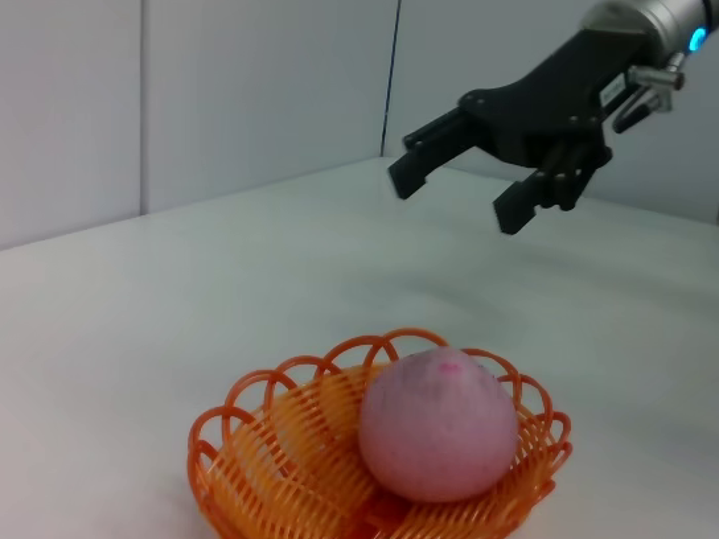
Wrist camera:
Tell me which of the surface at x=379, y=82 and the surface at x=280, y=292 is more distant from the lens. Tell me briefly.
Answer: The surface at x=379, y=82, I'd say.
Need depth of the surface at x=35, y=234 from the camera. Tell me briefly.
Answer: Looks like 541 millimeters.
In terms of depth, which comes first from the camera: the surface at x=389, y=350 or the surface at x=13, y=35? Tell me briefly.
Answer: The surface at x=389, y=350, by the look of it.
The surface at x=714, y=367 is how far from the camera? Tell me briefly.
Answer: Roughly 462 millimeters.
